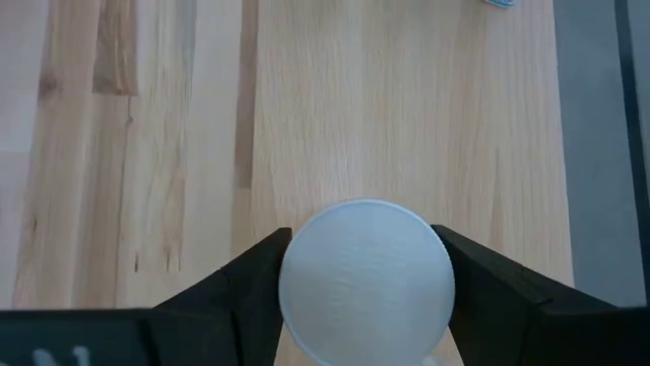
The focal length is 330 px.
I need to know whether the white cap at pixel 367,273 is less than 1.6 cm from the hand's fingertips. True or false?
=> False
